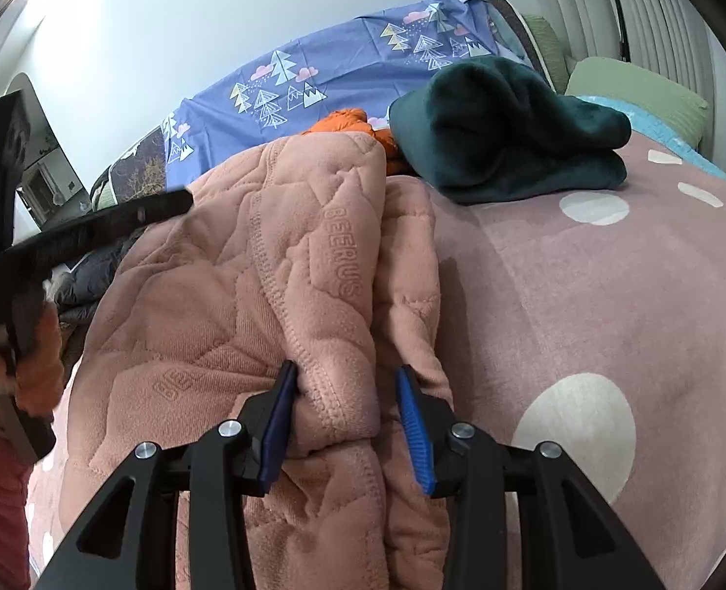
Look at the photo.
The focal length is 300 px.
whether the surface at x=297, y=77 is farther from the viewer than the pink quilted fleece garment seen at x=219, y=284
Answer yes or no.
yes
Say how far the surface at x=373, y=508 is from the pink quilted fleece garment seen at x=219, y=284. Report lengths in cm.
approximately 11.5 cm
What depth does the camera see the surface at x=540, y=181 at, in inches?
approximately 8.8 in
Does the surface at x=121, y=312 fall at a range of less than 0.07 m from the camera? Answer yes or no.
no
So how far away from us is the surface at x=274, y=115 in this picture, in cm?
approximately 89.0 cm
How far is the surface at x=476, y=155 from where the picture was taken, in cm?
approximately 21.9 cm
